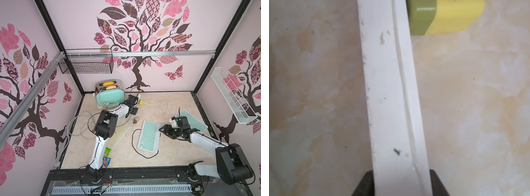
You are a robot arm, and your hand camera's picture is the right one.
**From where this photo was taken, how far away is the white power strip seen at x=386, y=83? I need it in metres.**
0.071 m

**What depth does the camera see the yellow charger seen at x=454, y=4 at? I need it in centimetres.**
8.6 cm

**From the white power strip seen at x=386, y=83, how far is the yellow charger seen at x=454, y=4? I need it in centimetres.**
6.1 cm

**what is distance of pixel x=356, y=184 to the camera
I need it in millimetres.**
103 mm

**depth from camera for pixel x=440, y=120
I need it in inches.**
4.0 in

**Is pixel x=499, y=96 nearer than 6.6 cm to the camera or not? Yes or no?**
no

